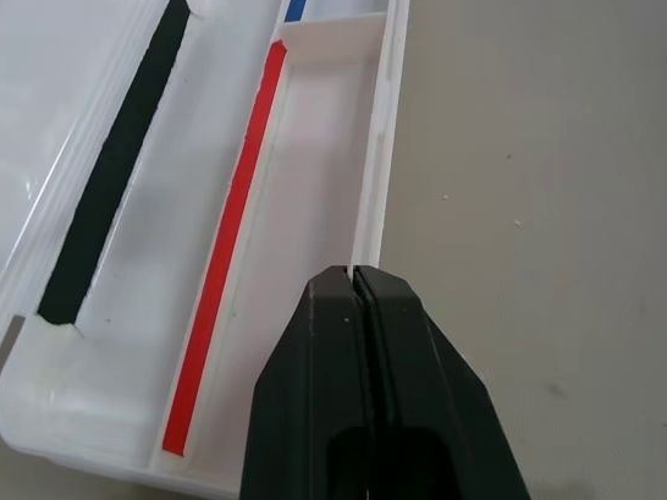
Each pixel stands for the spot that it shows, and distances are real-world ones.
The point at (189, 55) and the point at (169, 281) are 9.8 cm apart.
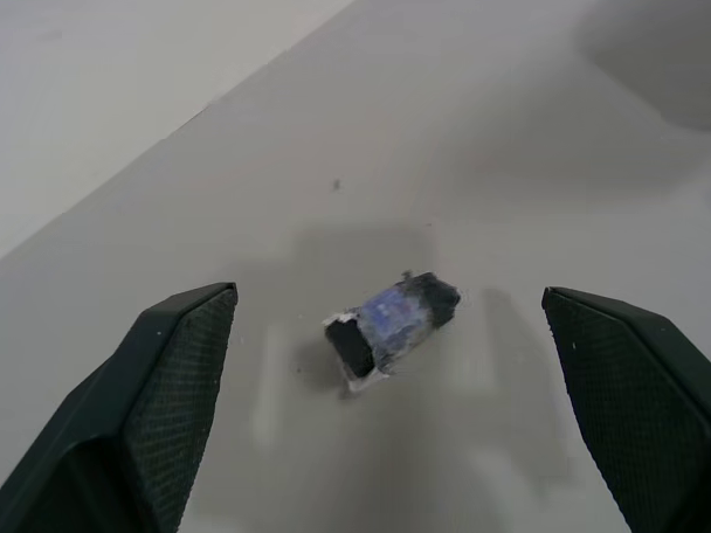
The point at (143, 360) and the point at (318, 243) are 11.2 cm apart.
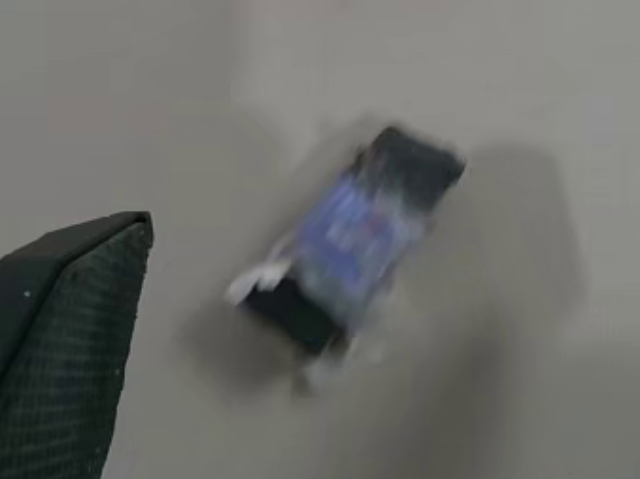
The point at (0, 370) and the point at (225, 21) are 9.3 cm apart.
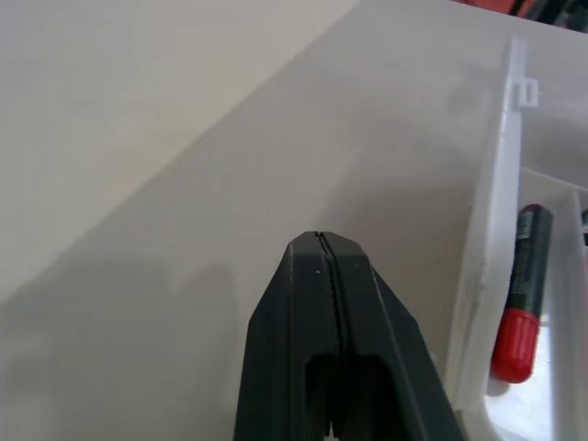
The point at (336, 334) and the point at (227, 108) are 28.5 cm apart.
